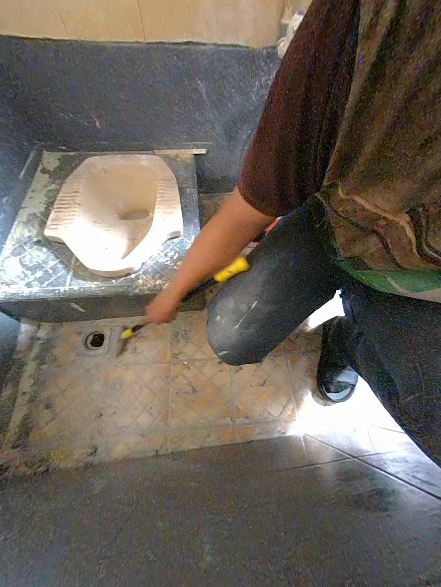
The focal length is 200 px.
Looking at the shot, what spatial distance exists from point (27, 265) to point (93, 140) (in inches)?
21.82

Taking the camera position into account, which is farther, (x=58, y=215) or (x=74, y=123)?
(x=74, y=123)

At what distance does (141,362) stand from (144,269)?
0.322 metres

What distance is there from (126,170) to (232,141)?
0.421 metres

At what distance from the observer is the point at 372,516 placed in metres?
0.243

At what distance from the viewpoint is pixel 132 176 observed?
2.445 ft

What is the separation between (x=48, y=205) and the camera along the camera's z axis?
2.219ft

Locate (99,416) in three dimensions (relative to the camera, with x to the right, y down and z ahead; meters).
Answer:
(-0.366, 0.374, 0.607)

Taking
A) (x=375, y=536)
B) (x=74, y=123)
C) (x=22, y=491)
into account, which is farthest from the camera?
(x=74, y=123)

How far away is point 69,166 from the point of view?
0.786 metres

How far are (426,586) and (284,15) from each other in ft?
3.451

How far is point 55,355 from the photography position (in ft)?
2.187

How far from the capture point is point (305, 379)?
0.666 metres

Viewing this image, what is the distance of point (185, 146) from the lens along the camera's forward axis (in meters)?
0.817

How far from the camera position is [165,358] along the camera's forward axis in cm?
68.6

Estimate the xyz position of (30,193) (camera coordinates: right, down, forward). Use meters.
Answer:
(-0.641, -0.338, 0.674)

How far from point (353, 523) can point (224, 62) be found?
3.515ft

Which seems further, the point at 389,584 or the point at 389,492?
the point at 389,492

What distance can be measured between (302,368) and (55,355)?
83.0 centimetres

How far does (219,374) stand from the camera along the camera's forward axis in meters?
0.674

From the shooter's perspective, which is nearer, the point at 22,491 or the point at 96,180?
the point at 22,491

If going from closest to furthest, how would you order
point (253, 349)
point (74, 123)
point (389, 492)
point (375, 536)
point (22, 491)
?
point (375, 536) → point (389, 492) → point (253, 349) → point (22, 491) → point (74, 123)

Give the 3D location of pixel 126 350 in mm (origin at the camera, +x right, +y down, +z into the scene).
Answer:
(-323, 198, 692)
